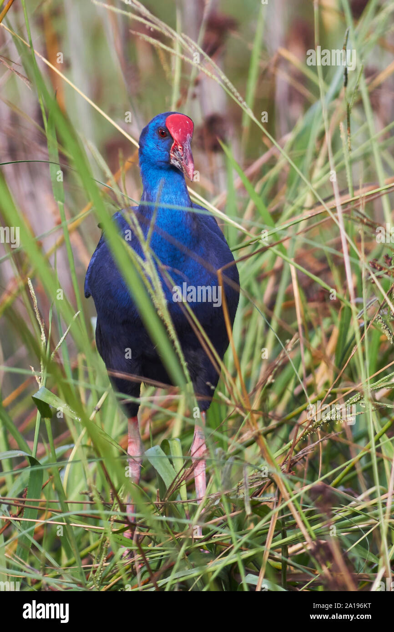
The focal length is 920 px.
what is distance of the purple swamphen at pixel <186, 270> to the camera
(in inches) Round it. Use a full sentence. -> The depth of the purple swamphen at pixel <186, 270> is 36 in.
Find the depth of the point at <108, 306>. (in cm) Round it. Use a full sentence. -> The z-distance from the camera to the point at <108, 306> is 95 cm.
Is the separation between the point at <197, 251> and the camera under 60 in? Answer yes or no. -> Yes
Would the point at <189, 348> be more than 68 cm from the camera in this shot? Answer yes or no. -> Yes
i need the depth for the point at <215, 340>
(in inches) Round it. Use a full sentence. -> Seen from the camera, the point at <215, 340> lies at a depth of 38 in.
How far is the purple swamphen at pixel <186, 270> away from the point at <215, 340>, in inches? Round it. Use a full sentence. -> The straight-line distance between the purple swamphen at pixel <186, 270> and the point at <215, 340> is 4 in.
